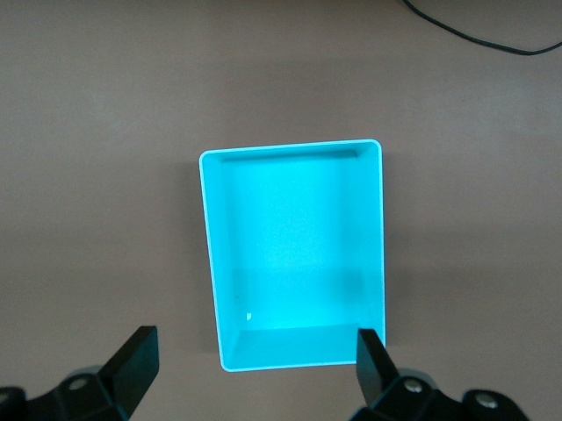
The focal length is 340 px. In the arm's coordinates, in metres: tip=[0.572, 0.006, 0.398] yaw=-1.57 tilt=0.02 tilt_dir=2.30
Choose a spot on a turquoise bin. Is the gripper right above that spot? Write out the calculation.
Turquoise bin: pixel (293, 210)
Going straight down, the gripper lands at: (277, 217)
Offset right in the image ≈ 0.027 m
Offset up in the image ≈ 0.010 m
Image right, in the arm's axes = (cos(yaw), sin(yaw)) = (cos(-1.57), sin(-1.57)) = (0.001, -1.000)
Image up, in the arm's axes = (-sin(yaw), cos(yaw)) = (1.000, 0.001)
Move = offset right × image right + offset up × image up = 0.027 × (0.001, -1.000) + 0.010 × (1.000, 0.001) = (0.010, -0.027) m
Goal = tip + move = (0.572, 0.006) + (0.010, -0.027) = (0.582, -0.021) m
Distance to move = √(0.010² + (-0.027)²) = 0.029 m
Lined up (within 0.02 m)? 0.029 ≥ 0.02, so no
